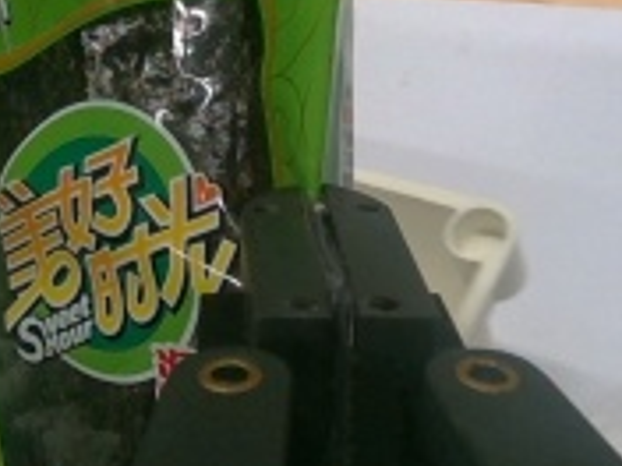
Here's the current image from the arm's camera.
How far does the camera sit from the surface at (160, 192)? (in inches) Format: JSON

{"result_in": 4.9}

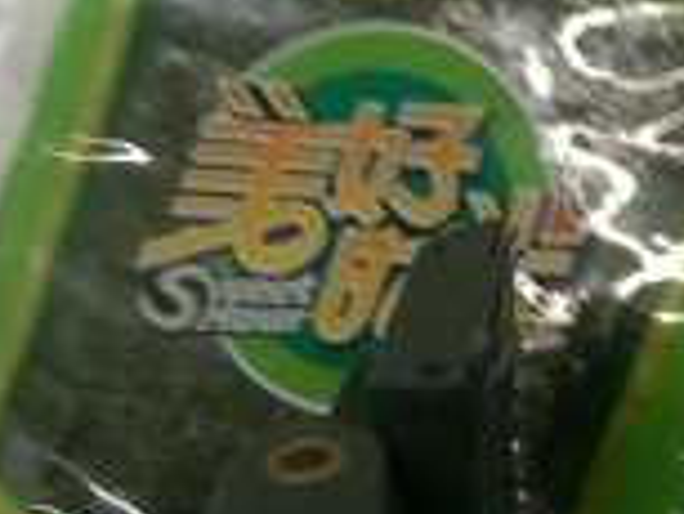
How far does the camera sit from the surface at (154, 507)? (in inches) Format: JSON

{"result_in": 4.7}

